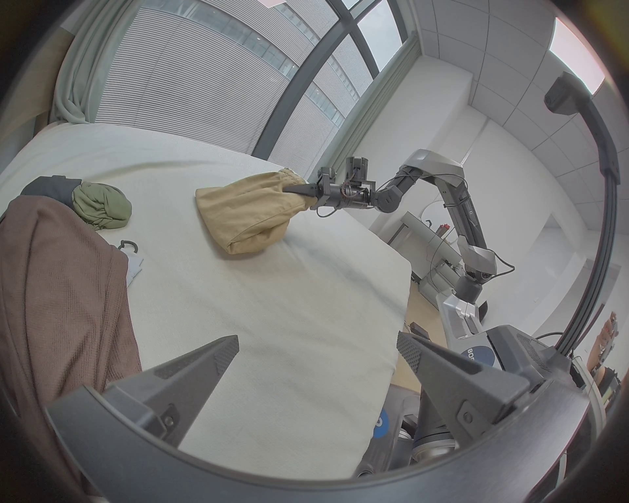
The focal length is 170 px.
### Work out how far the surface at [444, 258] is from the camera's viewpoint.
roughly 207.9 cm

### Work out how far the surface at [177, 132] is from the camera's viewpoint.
roughly 78.8 cm

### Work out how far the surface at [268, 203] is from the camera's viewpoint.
roughly 32.7 cm

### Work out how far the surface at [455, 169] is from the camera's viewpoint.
roughly 30.0 cm

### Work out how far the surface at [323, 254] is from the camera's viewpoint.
roughly 51.0 cm

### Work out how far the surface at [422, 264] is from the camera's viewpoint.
roughly 244.6 cm

